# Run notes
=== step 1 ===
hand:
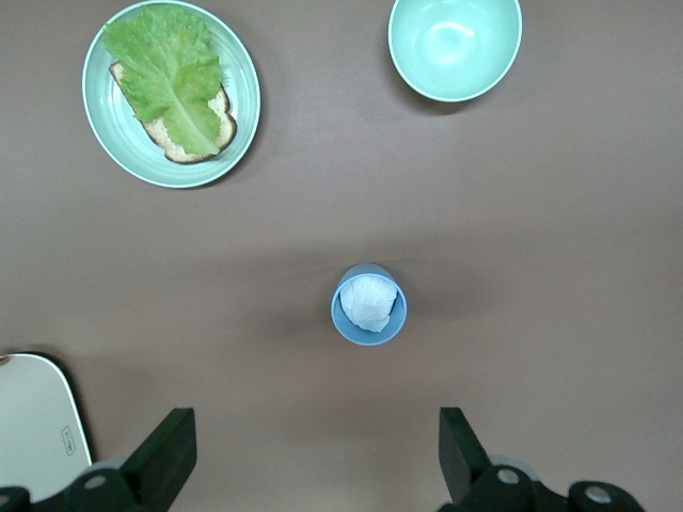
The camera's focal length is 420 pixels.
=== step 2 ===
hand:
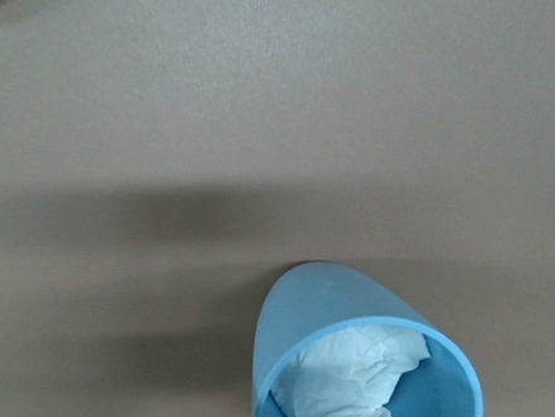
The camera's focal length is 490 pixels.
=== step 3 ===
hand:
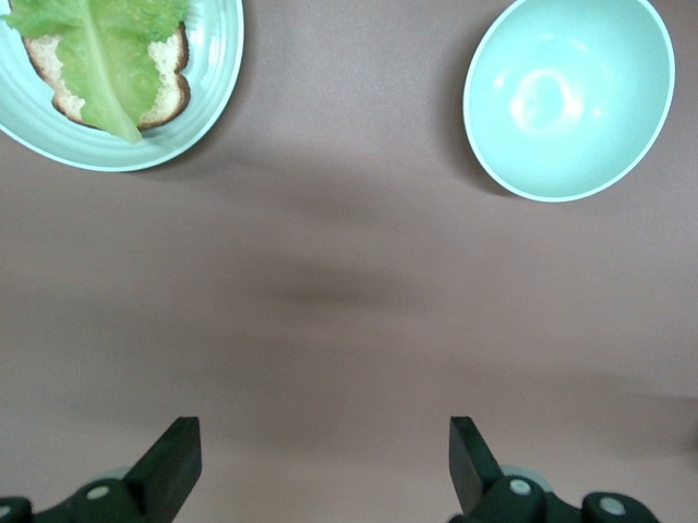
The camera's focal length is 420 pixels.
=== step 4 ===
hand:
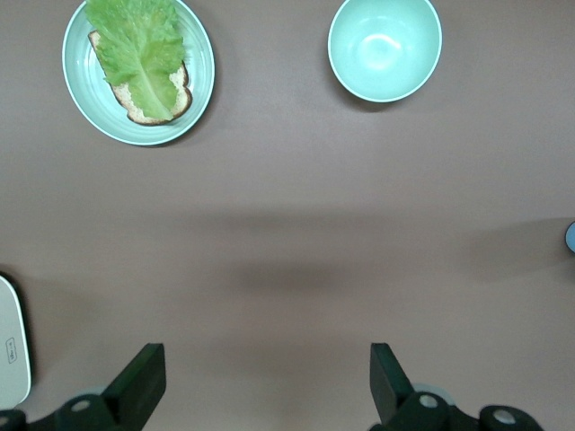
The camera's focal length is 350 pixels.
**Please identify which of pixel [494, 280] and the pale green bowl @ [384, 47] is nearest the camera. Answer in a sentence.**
Of pixel [494, 280] and the pale green bowl @ [384, 47], the camera is closer to the pale green bowl @ [384, 47].

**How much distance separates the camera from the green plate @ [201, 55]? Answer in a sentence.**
Looking through the camera, the green plate @ [201, 55] is about 18.1 inches away.

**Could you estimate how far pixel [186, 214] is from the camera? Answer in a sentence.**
The distance between the lens and pixel [186, 214] is 20.2 inches.

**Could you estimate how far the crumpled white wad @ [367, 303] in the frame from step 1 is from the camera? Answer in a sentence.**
Along the camera's viewing axis, the crumpled white wad @ [367, 303] in the frame from step 1 is 18.2 inches out.

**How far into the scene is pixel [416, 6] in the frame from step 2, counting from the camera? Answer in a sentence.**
In camera coordinates, pixel [416, 6] in the frame from step 2 has a depth of 9.4 inches.

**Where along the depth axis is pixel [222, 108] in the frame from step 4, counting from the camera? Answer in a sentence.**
The distance from the camera to pixel [222, 108] in the frame from step 4 is 18.9 inches.

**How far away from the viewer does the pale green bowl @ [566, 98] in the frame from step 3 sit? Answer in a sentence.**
Measured from the camera, the pale green bowl @ [566, 98] in the frame from step 3 is 12.1 inches away.

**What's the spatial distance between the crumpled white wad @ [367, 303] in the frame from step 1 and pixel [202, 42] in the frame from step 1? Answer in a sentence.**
Measured in 3D, the distance from the crumpled white wad @ [367, 303] in the frame from step 1 to pixel [202, 42] in the frame from step 1 is 13.2 inches.

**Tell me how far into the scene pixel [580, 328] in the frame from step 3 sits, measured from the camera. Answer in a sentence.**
The range from the camera to pixel [580, 328] in the frame from step 3 is 15.2 inches.

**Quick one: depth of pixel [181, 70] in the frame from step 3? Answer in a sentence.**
The distance between the lens and pixel [181, 70] in the frame from step 3 is 11.6 inches.

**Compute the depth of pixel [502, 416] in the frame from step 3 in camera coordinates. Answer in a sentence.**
Measured from the camera, pixel [502, 416] in the frame from step 3 is 16.4 inches away.

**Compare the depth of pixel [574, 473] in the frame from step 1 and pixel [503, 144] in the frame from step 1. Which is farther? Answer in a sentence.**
Of the two, pixel [574, 473] in the frame from step 1 and pixel [503, 144] in the frame from step 1, the farther is pixel [574, 473] in the frame from step 1.

